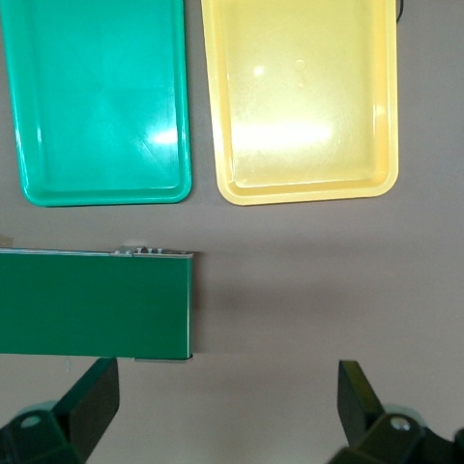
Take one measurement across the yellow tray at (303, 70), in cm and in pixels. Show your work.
Physical span: about 26.5 cm
Opposite edges: (211, 102), (396, 99)
Span in pixels = sqrt((396 - 211)^2 + (102 - 99)^2) = 185 px
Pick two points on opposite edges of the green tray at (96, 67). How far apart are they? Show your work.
Physical span: about 25.2 cm
Opposite edges: (11, 105), (185, 96)
Span in pixels = sqrt((185 - 11)^2 + (105 - 96)^2) = 174 px
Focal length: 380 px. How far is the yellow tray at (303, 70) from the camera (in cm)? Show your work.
Depth = focal length * physical span / span in pixels = 380 * 26.5 / 185 = 54.4 cm
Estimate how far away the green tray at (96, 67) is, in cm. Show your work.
Depth = focal length * physical span / span in pixels = 380 * 25.2 / 174 = 55.0 cm
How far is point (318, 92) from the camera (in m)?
0.551
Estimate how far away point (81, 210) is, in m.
0.576
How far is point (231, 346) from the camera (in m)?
0.607
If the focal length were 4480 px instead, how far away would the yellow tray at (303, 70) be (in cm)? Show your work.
Depth = focal length * physical span / span in pixels = 4480 * 26.5 / 185 = 641.7 cm
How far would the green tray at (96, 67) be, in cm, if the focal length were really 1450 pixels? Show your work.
Depth = focal length * physical span / span in pixels = 1450 * 25.2 / 174 = 210.0 cm
